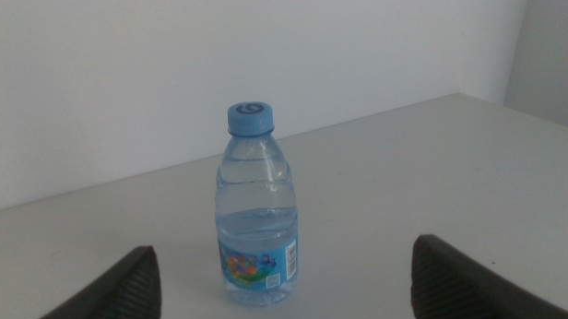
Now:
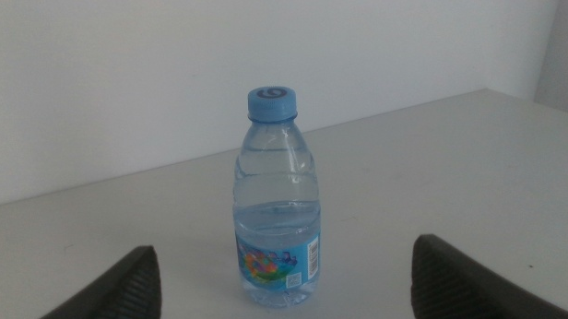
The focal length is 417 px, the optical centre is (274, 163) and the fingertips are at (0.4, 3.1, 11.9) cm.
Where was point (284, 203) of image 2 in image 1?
[262, 210]
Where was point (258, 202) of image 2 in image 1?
[239, 209]
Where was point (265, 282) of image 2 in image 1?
[246, 283]
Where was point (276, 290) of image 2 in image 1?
[257, 290]
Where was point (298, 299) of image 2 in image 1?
[278, 297]
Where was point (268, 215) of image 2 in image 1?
[248, 220]
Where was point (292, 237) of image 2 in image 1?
[271, 241]
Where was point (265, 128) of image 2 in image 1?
[244, 141]
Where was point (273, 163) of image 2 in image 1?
[252, 173]
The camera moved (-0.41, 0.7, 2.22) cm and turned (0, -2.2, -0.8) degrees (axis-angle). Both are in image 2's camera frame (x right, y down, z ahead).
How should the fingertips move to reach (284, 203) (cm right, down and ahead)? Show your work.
Match in image 1: (262, 210)
Lens distortion: small
With the camera's turn undone = (262, 210) rotated by (0, 2.2, 0.8) degrees = (277, 210)
Shift in x = 277 - 284 = -7 px, too small to triangulate
Depth by eye ≈ 29.4 cm
Right of the camera = (x - centre x) · depth / focal length = (284 - 274) · 29.4 / 417 = 0.7 cm
Down from the camera = (y - centre y) · depth / focal length = (203 - 163) · 29.4 / 417 = 2.8 cm
From the fingertips = (right, down, depth) - fingertips = (0.7, 2.8, 29.4) - (0.4, 3.1, 11.9) = (0.3, -0.3, 17.5) cm
Is that point where the fingertips would close? no
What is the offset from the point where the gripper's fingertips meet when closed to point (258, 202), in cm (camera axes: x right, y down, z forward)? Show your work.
Match in image 1: (239, 209)
Lens distortion: small
With the camera's turn undone = (239, 209) rotated by (0, 2.2, 0.8) degrees = (254, 209)
Shift in y = 209 - 202 = 7 px, too small to triangulate
Depth by eye ≈ 29.5 cm
Right of the camera = (x - centre x) · depth / focal length = (258 - 274) · 29.5 / 417 = -1.1 cm
Down from the camera = (y - centre y) · depth / focal length = (202 - 163) · 29.5 / 417 = 2.8 cm
From the fingertips = (right, down, depth) - fingertips = (-1.1, 2.8, 29.5) - (0.4, 3.1, 11.9) = (-1.5, -0.3, 17.6) cm
Is that point where the fingertips would close? no
